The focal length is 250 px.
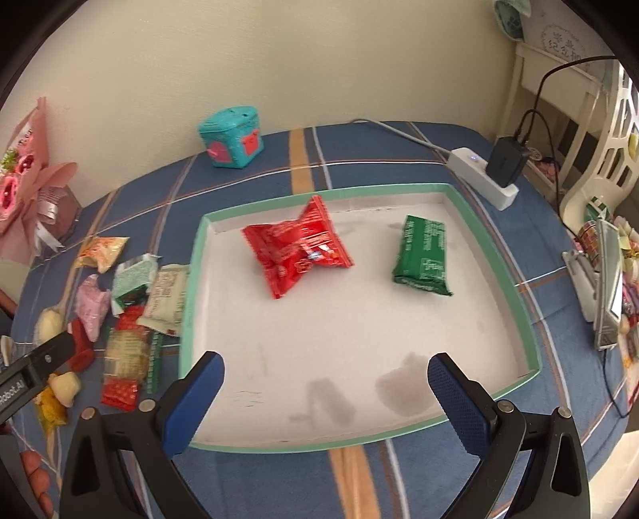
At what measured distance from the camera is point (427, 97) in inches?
14.26

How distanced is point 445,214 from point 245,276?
0.779 ft

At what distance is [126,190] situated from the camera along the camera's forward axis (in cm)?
36.6

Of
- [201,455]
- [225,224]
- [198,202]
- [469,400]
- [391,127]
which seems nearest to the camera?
[469,400]

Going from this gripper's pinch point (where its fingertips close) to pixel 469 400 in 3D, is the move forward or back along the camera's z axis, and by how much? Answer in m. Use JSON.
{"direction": "back", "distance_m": 0.061}

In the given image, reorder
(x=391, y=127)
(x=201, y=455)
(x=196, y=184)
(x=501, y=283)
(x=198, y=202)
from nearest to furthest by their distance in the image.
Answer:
(x=201, y=455) < (x=501, y=283) < (x=198, y=202) < (x=196, y=184) < (x=391, y=127)

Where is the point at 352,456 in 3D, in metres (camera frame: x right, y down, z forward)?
(0.021, 0.131, 0.148)

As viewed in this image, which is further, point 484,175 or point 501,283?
point 484,175

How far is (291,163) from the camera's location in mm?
324

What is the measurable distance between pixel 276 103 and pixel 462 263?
399 millimetres

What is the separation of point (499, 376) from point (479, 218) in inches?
7.61

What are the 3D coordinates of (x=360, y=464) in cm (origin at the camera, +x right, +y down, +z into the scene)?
(2.7, 13.6, 14.4)

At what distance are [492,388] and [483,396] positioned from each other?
0.454 ft

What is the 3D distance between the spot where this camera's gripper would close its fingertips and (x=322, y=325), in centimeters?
7.4

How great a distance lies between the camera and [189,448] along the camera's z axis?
15.0cm

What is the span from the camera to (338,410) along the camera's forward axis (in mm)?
167

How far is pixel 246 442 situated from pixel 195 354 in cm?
8.5

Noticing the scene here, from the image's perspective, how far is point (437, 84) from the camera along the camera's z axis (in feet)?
1.101

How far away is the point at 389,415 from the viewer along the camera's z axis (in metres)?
0.162

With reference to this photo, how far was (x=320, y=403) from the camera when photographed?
170mm

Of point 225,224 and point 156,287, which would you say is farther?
point 225,224

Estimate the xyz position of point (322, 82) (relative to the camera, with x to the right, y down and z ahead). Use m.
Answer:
(-0.002, -0.352, 0.331)

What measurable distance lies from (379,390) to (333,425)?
44 millimetres

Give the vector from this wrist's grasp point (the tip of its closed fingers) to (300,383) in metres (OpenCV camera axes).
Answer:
(-0.019, 0.043, 0.050)

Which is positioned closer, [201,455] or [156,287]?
[201,455]

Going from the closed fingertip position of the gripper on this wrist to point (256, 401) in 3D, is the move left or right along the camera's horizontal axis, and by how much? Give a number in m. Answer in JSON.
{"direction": "left", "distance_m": 0.054}

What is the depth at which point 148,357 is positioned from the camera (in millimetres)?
177
